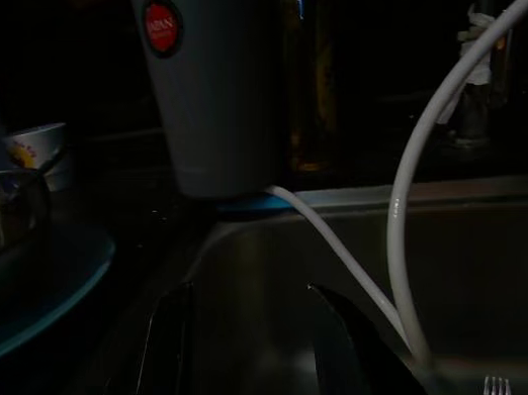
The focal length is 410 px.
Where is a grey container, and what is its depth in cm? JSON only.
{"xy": [213, 78], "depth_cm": 36.0}
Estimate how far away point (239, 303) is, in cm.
41.6
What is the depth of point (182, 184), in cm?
43.4
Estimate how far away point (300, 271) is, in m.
0.432
